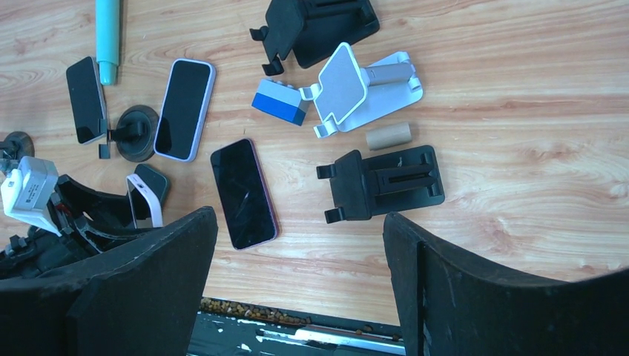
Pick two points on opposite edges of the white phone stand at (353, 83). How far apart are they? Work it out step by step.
True span ≈ 12.1 cm
Opposite edges: (312, 100), (409, 60)
Span in pixels = sqrt((409 - 312)^2 + (100 - 60)^2) = 105 px
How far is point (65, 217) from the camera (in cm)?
33.1
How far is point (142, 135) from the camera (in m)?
0.503
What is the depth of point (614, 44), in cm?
32.1
